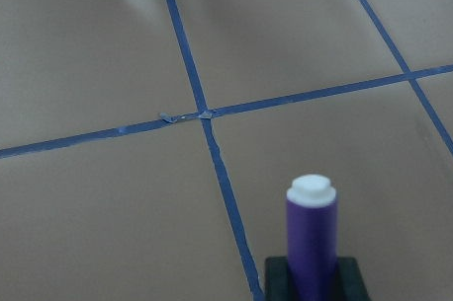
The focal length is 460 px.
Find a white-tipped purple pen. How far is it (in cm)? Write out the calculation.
Pixel: (313, 204)
Endpoints: (289, 265), (334, 265)
Size in pixels = 334 - 289 = 45 px
Physical size ≈ 1.4 cm
Distance = focal length * physical size / size in pixels = 460 * 1.4 / 45 = 14.3 cm
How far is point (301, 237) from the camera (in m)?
0.136
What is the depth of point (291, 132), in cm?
45.9
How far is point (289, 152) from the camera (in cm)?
44.6
